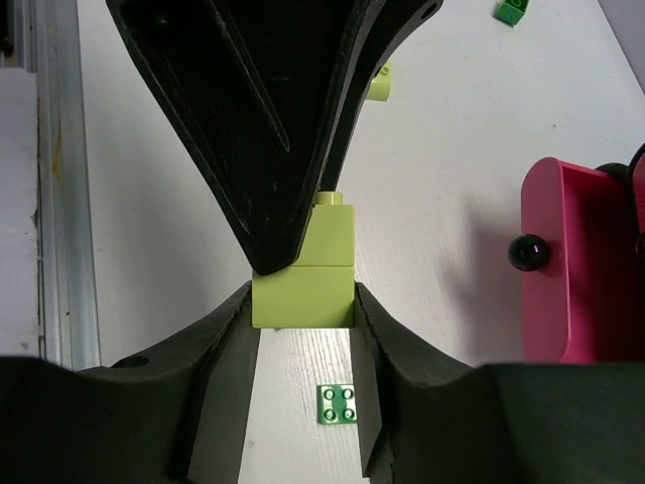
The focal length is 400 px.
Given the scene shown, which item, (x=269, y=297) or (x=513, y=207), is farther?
(x=513, y=207)

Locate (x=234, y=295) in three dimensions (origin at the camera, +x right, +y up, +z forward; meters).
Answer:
(-0.029, -0.016, 0.129)

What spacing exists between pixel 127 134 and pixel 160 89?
0.323 metres

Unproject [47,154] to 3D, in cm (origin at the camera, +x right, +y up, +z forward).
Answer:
(-25.4, 8.6, 36.1)

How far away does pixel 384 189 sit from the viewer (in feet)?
1.362

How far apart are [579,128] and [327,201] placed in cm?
50.8

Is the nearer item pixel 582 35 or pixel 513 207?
pixel 513 207

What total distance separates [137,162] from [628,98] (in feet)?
2.035

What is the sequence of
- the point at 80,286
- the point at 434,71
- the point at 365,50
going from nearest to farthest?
1. the point at 365,50
2. the point at 80,286
3. the point at 434,71

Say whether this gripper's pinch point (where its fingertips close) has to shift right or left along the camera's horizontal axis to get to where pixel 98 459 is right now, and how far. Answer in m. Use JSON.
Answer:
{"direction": "left", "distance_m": 0.020}

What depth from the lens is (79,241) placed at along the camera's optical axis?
1.125 ft

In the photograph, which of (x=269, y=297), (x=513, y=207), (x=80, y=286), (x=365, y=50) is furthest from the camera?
(x=513, y=207)

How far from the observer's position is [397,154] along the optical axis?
0.432 metres

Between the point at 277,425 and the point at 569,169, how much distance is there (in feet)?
1.084

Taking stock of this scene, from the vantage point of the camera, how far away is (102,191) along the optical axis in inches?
14.17

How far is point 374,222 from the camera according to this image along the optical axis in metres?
0.401

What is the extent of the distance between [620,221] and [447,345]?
186 mm

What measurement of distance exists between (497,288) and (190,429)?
39.4 cm

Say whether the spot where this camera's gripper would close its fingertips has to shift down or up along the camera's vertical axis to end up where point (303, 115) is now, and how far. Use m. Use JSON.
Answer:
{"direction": "up", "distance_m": 0.053}

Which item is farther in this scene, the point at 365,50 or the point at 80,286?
the point at 80,286

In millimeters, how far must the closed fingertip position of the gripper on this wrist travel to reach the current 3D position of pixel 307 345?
215

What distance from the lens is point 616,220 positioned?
344mm

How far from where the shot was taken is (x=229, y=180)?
113mm

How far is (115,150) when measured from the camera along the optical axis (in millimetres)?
374

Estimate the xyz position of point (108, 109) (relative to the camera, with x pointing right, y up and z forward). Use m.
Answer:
(-0.211, 0.136, 0.385)

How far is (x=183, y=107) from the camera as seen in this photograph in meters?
0.107

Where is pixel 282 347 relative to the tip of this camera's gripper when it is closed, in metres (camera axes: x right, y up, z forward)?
(-0.029, -0.071, 0.199)
